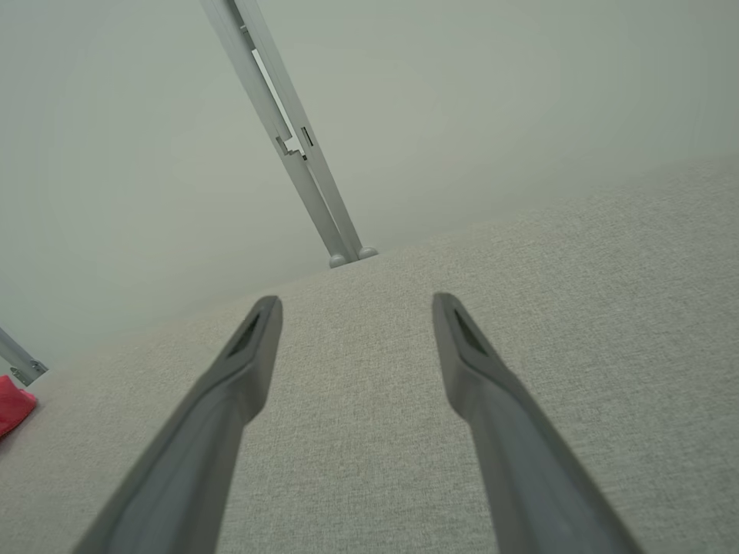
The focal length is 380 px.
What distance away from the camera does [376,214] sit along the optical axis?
744 mm

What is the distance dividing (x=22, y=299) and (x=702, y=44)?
4.948 ft

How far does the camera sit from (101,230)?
798 mm

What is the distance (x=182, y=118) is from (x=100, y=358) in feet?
1.43

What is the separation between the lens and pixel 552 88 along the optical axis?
61.0 cm

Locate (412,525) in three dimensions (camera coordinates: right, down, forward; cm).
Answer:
(2.3, 13.2, 20.2)

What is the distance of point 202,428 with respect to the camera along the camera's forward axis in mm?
67

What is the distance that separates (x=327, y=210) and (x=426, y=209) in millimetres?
194

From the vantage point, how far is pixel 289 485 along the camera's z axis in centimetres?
24.4

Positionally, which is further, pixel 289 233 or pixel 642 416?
pixel 289 233

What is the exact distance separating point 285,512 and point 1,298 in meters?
1.16

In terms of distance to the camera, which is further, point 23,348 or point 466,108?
point 23,348

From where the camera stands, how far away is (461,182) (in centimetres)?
69.9

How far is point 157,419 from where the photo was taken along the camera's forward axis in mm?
344

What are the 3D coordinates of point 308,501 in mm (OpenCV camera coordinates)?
(-38, 139, 231)

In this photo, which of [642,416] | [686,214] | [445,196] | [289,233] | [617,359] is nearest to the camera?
[642,416]

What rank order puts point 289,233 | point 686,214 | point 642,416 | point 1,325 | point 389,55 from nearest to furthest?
point 642,416 → point 686,214 → point 389,55 → point 289,233 → point 1,325

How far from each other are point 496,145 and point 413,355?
497 millimetres

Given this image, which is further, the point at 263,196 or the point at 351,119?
the point at 263,196

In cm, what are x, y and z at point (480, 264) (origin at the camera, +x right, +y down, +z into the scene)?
(10.6, -1.2, 37.0)

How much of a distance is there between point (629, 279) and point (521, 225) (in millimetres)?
137

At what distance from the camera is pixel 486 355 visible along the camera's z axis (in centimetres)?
8.8

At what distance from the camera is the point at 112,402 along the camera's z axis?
40.0 centimetres
